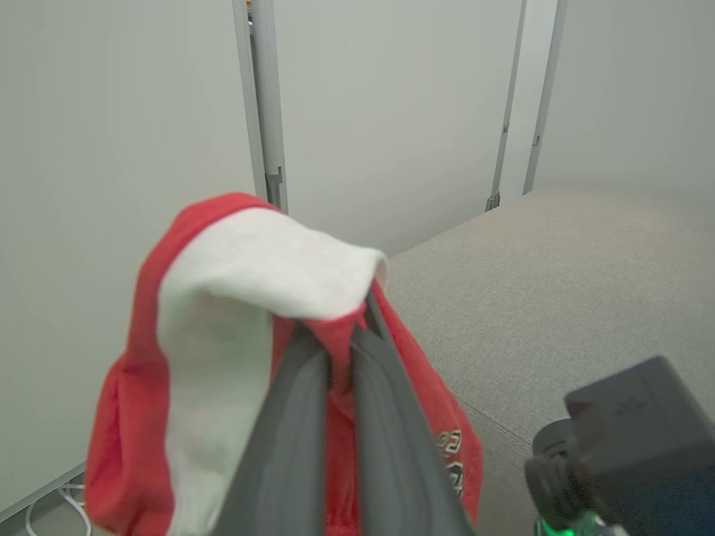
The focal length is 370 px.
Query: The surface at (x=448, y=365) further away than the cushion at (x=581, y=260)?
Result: nope
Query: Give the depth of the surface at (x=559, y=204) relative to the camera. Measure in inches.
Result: 36.5 inches
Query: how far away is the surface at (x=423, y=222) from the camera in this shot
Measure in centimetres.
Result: 122.7 centimetres
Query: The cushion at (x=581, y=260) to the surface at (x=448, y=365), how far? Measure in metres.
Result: 0.361 metres
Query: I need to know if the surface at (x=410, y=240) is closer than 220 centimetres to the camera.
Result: yep
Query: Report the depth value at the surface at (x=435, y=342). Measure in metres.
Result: 0.470 metres
